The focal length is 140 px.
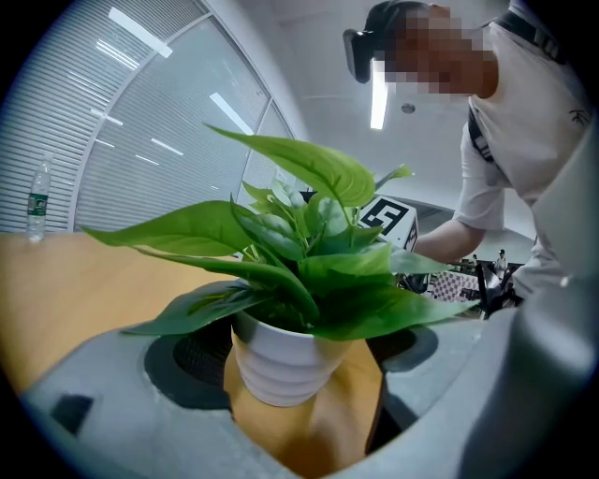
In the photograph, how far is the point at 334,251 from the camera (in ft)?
0.350

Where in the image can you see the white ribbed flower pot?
(280, 359)

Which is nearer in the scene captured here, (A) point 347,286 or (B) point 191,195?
(A) point 347,286

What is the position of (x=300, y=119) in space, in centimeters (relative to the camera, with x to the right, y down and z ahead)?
(0.4, -206.7, 207.2)

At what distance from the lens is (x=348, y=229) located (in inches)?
4.22

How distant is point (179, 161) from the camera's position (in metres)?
0.641

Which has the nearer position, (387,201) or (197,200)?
(387,201)

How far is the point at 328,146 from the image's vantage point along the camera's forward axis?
10.184 feet

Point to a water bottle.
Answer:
(36,202)

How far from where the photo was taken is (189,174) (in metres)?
0.733

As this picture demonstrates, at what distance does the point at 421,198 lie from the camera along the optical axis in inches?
100.21

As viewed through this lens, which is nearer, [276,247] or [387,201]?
[276,247]

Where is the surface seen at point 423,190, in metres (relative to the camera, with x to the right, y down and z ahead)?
(2.740, -1.031, 2.492)

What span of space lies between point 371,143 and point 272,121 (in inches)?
87.19

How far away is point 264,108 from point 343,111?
174.7 centimetres

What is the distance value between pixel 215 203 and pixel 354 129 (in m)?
3.361

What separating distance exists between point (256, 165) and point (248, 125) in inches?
15.73

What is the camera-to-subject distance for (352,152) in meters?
2.991

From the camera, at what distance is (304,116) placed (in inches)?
85.33
